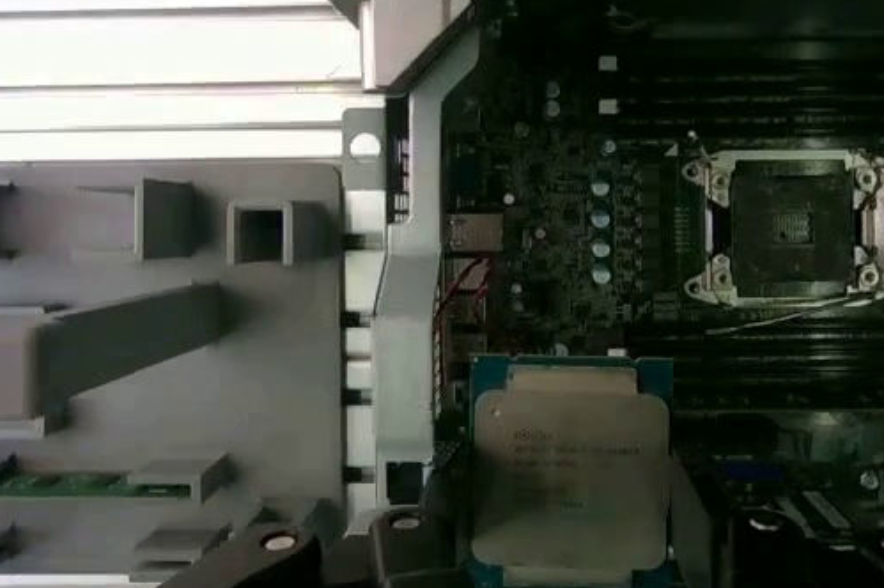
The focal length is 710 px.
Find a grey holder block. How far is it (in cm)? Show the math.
Pixel: (163, 204)
Endpoints: (139, 181), (139, 259)
Apparent size = 259 - 181 = 78 px
Real size ≈ 3.6 cm
Distance = focal length * real size / apparent size = 710 * 3.6 / 78 = 32.8 cm
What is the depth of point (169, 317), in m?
0.313
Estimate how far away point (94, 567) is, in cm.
35.4
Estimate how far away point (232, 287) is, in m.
0.358
